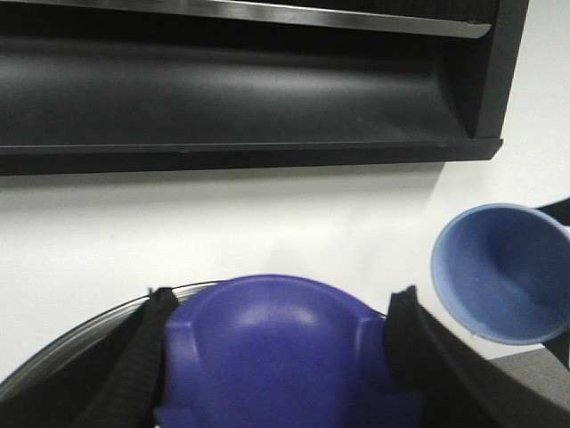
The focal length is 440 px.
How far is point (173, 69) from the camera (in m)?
0.367
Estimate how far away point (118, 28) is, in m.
0.353
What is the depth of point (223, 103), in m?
0.374
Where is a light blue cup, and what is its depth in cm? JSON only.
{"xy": [501, 254], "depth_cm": 30.7}
